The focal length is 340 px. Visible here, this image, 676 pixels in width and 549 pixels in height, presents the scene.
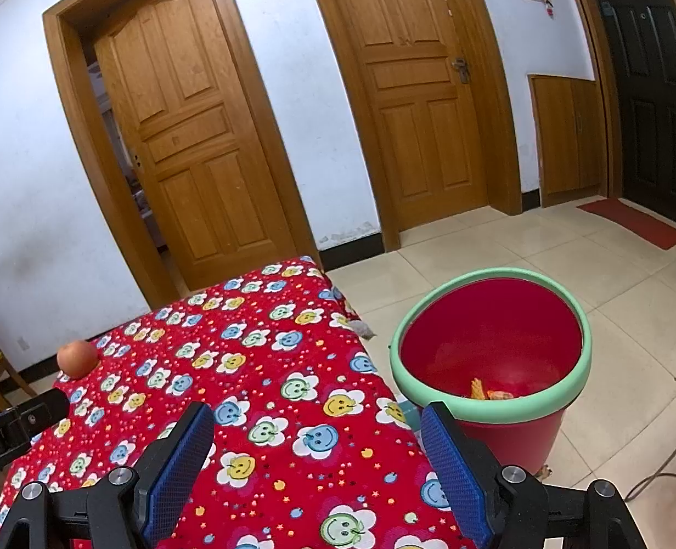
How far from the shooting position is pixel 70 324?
1552 millimetres

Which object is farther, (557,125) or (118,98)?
(557,125)

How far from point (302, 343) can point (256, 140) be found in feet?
5.032

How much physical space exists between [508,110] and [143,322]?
6.747 ft

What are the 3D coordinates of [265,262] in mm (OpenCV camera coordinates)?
(-427, -75, 1972)

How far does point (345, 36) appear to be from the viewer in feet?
4.421

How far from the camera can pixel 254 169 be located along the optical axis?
172.2 cm

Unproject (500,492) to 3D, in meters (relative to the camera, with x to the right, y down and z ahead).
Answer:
(0.041, 0.052, 0.064)

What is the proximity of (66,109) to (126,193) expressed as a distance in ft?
2.015

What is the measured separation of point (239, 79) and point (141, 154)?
0.718 m

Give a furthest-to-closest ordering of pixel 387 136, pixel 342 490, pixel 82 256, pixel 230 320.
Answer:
pixel 387 136, pixel 82 256, pixel 230 320, pixel 342 490

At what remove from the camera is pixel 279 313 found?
0.458m

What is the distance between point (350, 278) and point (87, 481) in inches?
59.37

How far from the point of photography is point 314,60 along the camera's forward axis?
4.492 feet

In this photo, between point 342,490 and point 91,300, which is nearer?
point 342,490

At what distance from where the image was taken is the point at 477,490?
0.211 ft

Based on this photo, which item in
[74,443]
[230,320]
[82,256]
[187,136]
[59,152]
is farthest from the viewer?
[187,136]

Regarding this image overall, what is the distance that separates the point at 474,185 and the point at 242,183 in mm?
1461

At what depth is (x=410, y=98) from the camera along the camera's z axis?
5.732ft

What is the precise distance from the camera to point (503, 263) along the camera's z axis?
4.856 ft

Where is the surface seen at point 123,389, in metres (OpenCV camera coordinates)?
(-0.299, 0.151, 0.382)

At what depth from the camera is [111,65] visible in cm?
136.8

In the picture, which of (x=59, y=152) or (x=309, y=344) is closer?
(x=309, y=344)
